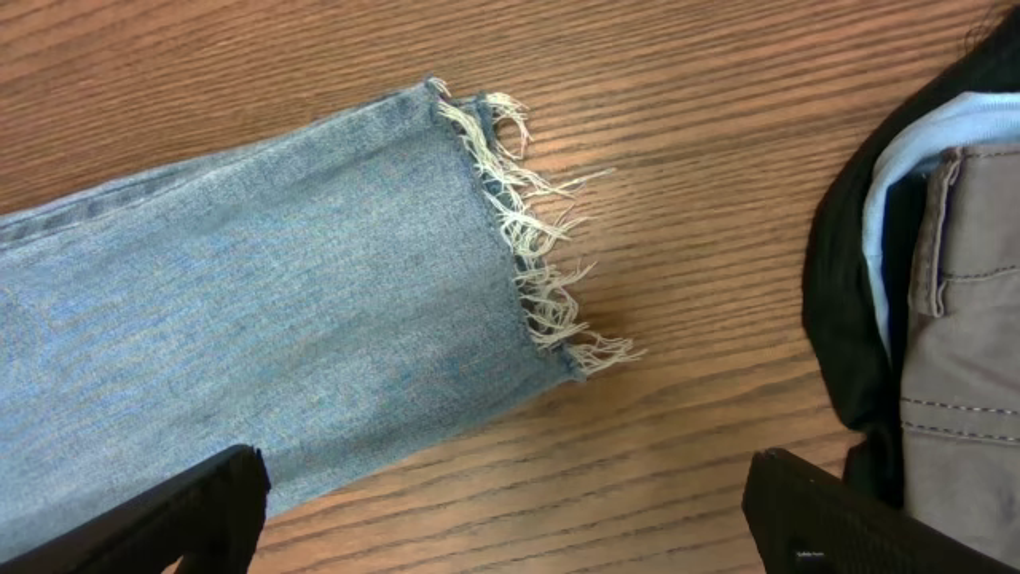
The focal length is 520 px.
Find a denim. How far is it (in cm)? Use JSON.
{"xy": [260, 300], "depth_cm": 21.3}
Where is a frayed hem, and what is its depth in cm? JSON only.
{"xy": [596, 351], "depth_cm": 20.0}
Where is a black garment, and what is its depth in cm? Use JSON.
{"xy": [863, 380], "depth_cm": 18.2}
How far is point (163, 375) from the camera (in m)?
0.218
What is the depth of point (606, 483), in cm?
20.1
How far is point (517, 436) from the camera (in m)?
0.204
